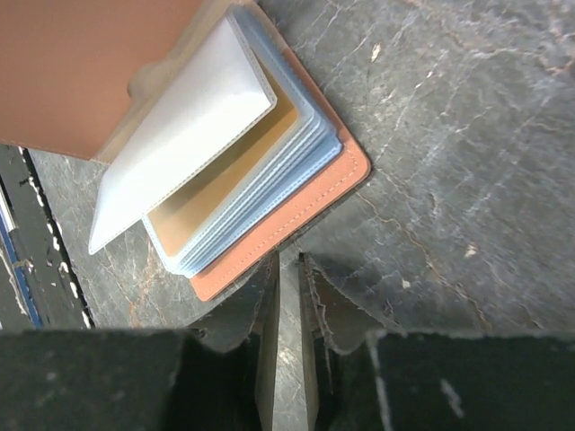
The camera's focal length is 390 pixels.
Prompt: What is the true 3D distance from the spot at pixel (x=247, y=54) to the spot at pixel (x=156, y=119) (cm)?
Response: 5.1 centimeters

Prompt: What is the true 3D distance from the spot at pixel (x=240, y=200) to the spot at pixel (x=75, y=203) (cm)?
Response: 14.4 centimeters

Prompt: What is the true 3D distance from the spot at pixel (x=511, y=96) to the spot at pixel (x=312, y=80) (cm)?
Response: 6.7 centimeters

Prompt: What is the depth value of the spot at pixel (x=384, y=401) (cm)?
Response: 3.3 centimeters

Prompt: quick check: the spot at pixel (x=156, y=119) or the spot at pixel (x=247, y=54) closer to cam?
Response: The spot at pixel (x=247, y=54)

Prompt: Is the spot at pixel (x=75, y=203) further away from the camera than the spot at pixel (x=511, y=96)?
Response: Yes

